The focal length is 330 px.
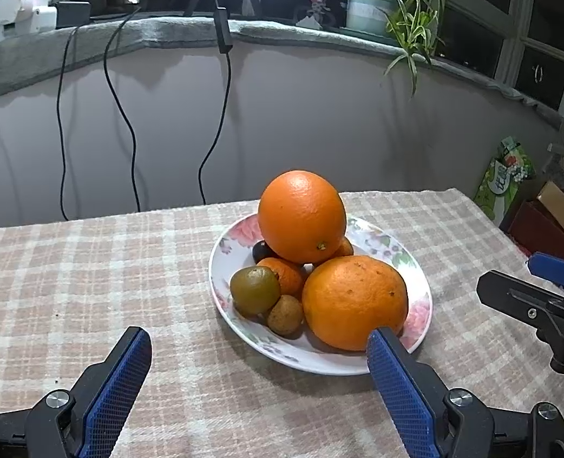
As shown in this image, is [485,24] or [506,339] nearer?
[506,339]

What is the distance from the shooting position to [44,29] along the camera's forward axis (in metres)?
0.308

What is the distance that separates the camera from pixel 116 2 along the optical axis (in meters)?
0.873

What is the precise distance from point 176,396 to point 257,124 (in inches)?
17.10

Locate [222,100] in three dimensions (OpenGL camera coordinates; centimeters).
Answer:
(-8.8, 19.5, -47.5)

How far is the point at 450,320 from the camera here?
27.4 cm

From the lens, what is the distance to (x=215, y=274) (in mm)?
235

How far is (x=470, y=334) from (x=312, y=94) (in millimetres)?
426

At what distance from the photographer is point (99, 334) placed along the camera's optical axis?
209mm

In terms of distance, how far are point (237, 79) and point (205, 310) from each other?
1.180ft

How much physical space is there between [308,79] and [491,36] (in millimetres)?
1727

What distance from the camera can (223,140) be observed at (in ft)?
1.693

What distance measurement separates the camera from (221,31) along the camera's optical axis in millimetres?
385

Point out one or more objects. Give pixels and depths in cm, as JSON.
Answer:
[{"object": "flowered white plate", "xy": [420, 310], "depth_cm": 23.9}, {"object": "checked tablecloth", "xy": [50, 294], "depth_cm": 22.3}, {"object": "green kiwi", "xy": [254, 292], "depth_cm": 20.9}, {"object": "potted plant", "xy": [380, 4], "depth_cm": 49.6}, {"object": "small brown fruit", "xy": [285, 314], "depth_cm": 21.7}]

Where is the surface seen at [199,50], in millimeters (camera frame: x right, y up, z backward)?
(-113, 255, -414)

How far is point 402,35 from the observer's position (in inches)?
16.22

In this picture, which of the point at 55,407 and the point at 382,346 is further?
the point at 382,346

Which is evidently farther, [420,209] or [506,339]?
[420,209]
